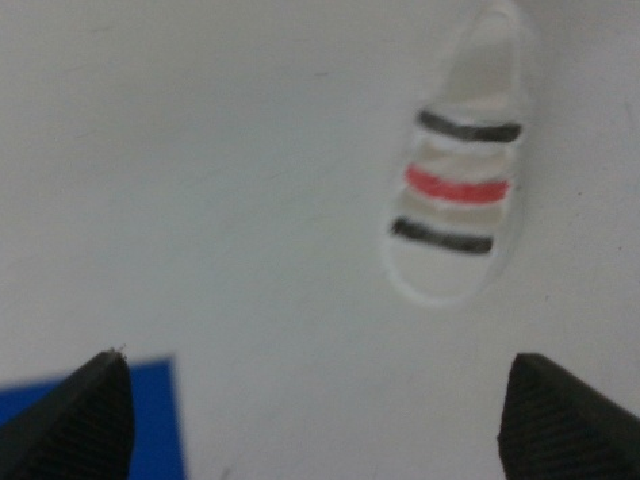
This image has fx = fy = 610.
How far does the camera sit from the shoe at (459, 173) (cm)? approximately 25.5 centimeters
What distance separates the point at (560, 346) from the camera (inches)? approximately 10.6 inches
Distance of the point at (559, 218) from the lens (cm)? approximately 27.1 centimeters
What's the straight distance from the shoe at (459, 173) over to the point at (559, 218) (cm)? approximately 5.2 centimeters
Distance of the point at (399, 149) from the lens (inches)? approximately 11.3 inches
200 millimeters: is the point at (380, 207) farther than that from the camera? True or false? true
